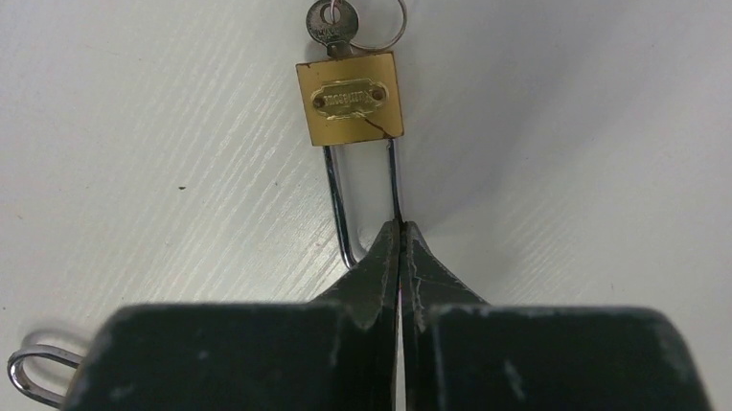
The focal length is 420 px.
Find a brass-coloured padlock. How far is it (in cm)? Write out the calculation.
Location: (348, 85)
Edges: (303, 106), (397, 93)
Size in pixels = sqrt((397 - 303)^2 + (106 - 93)^2) = 95 px
Real size ≈ 2.8 cm
Depth = focal length * real size / size in pixels = 420 * 2.8 / 95 = 12.4 cm
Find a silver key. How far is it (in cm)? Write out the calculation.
Location: (333, 34)
Edges: (307, 27), (357, 27)
Size in pixels = 357 - 307 = 50 px
Real size ≈ 1.5 cm
Depth = focal length * real size / size in pixels = 420 * 1.5 / 50 = 12.6 cm
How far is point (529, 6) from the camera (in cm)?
12.6
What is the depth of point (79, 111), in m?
0.138
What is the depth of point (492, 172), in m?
0.145
